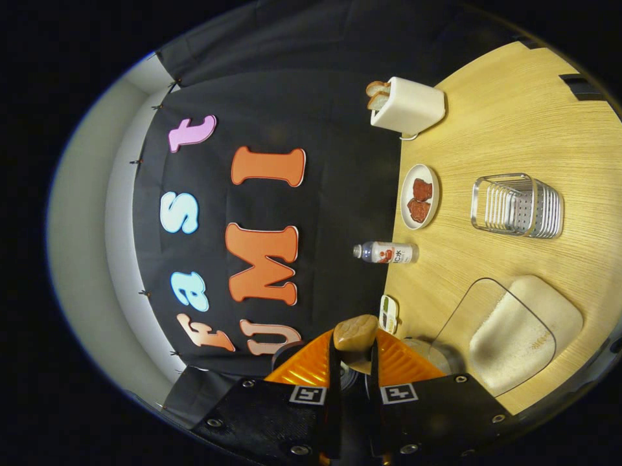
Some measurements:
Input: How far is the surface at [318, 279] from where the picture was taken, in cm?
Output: Around 84.3 centimeters.
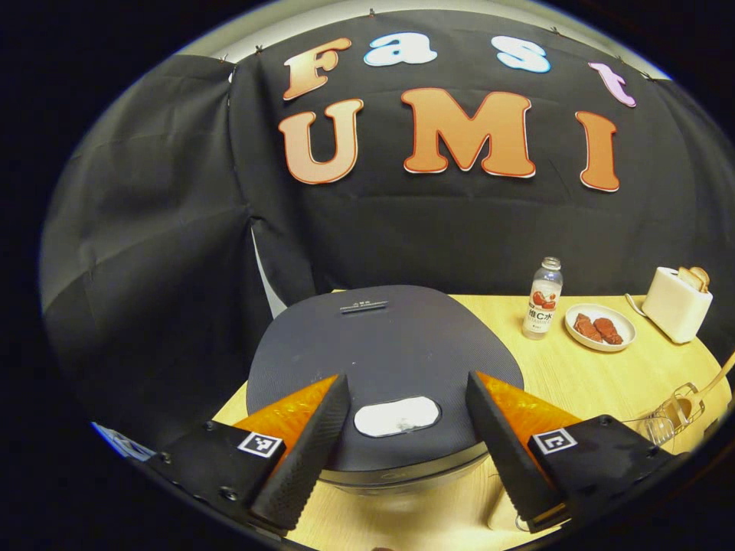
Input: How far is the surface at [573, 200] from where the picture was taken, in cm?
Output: Around 46.6 centimeters.
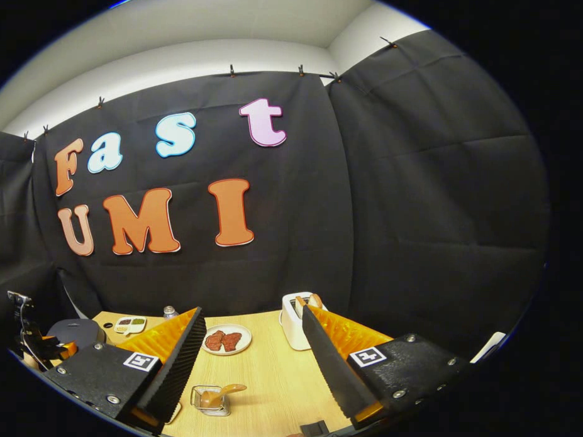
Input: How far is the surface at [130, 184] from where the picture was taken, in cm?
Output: Around 67.0 centimeters.
